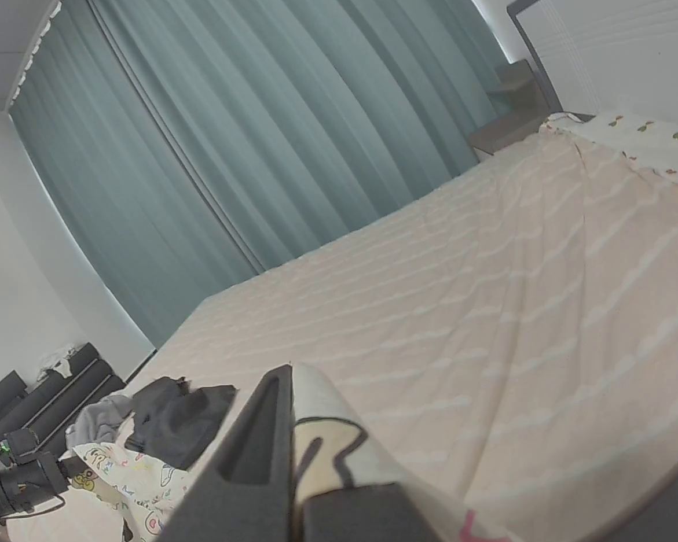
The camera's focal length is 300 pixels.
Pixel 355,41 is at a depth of 1.138 m.
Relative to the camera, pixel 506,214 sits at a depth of 0.622 m.
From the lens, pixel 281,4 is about 1.060 m away.
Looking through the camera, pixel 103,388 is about 2.004 m away.
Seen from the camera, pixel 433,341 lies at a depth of 0.531 m.
